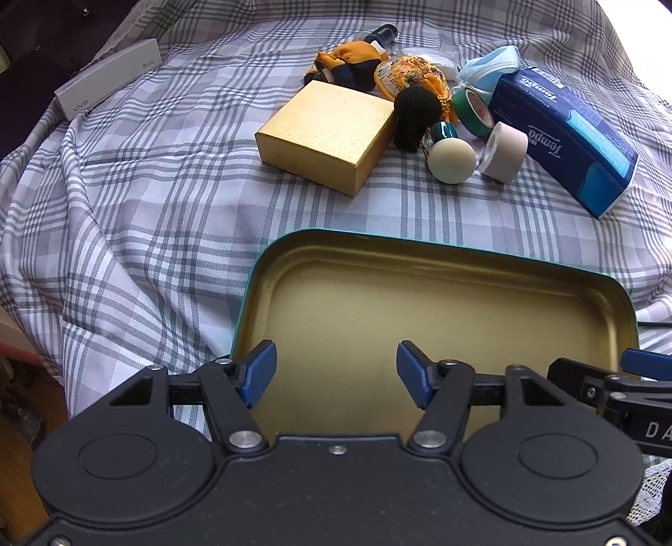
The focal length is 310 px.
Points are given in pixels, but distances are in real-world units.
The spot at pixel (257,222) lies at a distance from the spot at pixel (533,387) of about 8 in.
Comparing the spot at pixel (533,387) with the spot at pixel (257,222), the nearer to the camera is the spot at pixel (533,387).
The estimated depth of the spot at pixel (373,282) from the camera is 8 in.
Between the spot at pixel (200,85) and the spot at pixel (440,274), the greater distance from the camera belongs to the spot at pixel (200,85).
